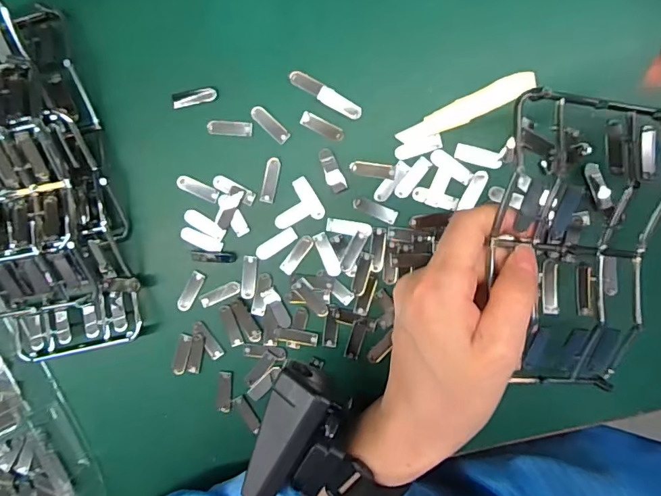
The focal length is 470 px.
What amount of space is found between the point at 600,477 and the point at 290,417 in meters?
0.17

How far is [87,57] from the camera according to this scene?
11.30 inches

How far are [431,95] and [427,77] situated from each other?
0.01 m

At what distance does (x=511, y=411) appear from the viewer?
1.007 ft

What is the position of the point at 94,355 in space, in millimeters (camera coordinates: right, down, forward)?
(-164, 75, 327)

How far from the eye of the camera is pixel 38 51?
11.26 inches

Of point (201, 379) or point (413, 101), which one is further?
point (201, 379)

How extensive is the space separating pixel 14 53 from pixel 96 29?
4.8 centimetres

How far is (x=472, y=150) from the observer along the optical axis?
0.922 ft

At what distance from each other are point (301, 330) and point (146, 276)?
111mm

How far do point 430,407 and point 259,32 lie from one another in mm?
234

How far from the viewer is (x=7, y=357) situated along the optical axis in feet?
1.07

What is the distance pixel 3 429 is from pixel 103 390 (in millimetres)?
77

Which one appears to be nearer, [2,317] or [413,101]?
[413,101]

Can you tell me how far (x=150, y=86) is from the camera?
11.54 inches

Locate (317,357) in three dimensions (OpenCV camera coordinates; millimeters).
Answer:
(-9, 71, 305)

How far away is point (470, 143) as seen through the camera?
0.28 meters

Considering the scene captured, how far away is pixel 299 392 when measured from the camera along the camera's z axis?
0.762 ft

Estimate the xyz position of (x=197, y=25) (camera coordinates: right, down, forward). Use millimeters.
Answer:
(-82, -137, 289)

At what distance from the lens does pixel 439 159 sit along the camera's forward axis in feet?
0.93
